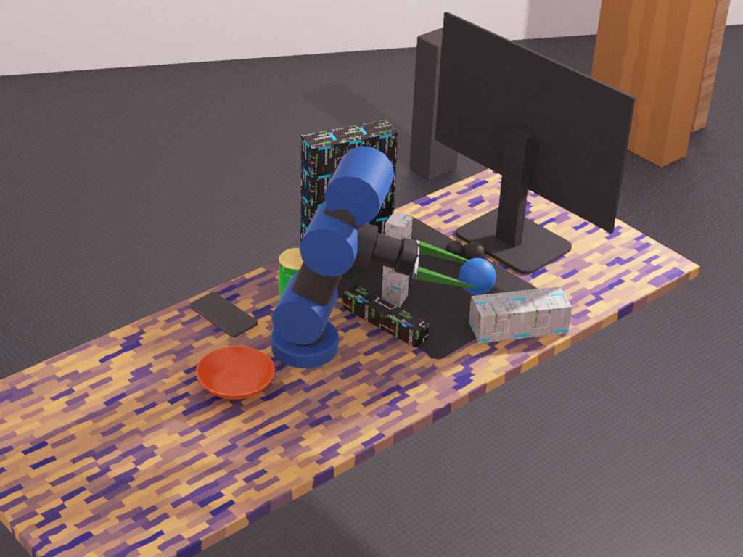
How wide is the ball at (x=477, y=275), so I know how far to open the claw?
0.06 metres
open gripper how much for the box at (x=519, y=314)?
0.09 metres
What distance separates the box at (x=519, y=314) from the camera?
2.73 metres
